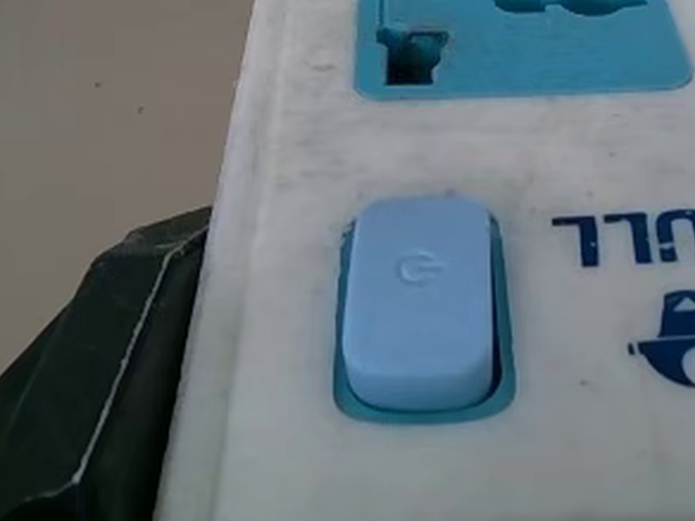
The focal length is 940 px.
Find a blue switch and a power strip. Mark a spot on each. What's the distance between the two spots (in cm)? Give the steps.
Blue switch: at (417, 322), depth: about 6.5 cm
Power strip: at (560, 358), depth: about 6.7 cm
Gap in the image plane: about 1.0 cm
Depth gap = 6.7 - 6.5 = 0.2 cm
Total distance = sqrt(gap in the image plane^2 + depth gap^2) = sqrt(1.0^2 + 0.2^2) = 1.0 cm
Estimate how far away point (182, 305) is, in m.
0.076
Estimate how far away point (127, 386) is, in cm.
6.5
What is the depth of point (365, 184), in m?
0.079
